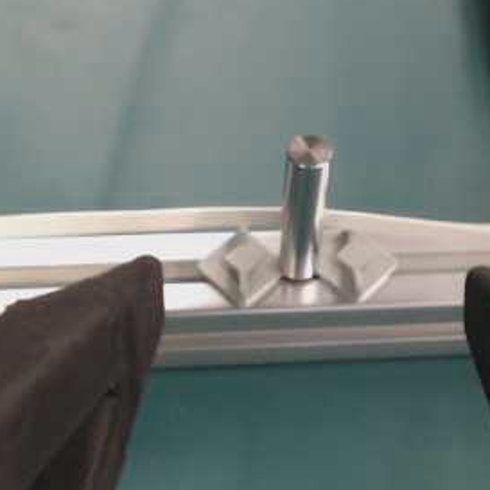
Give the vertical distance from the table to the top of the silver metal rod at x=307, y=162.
approx. 3.3 inches

